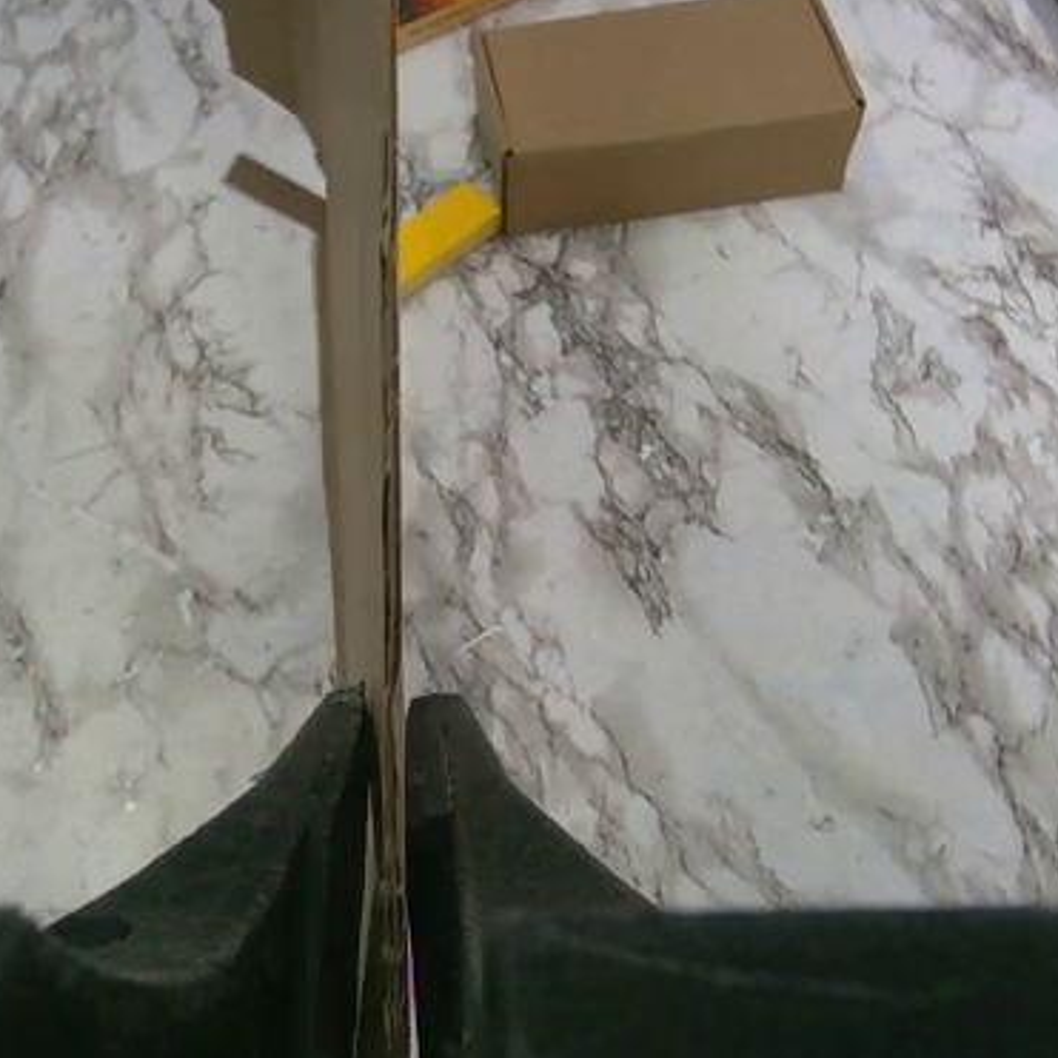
Operator: Sorting detections by x descending, would the cardboard box at pixel (705, 101) come before or after an object sitting exactly at the image centre?
Robot: Before
Operator: Suppose the image were accidentally flipped left-to-right. On which side of centre would the cardboard box at pixel (705, 101) then be, left or right?
Robot: Left
